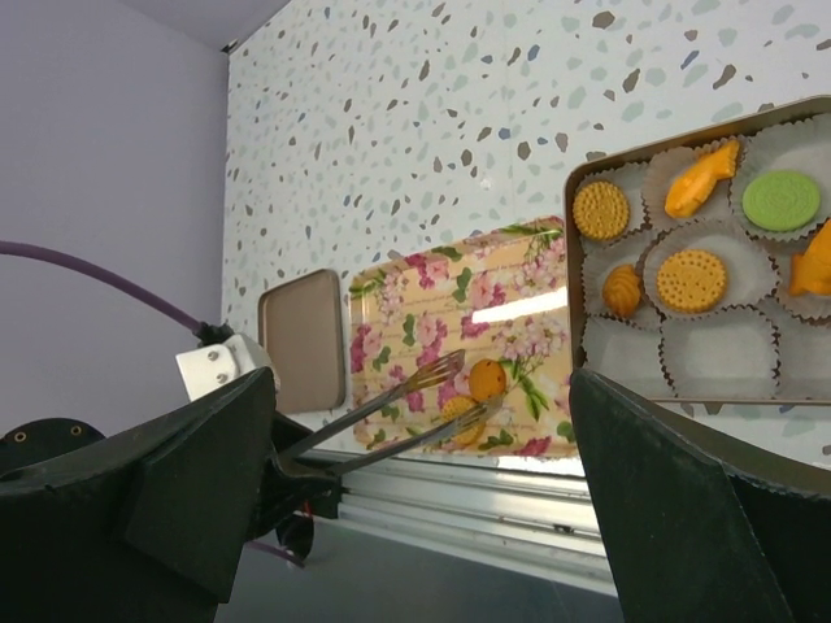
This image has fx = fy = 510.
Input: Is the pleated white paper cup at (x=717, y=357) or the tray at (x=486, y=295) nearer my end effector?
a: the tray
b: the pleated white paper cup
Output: b
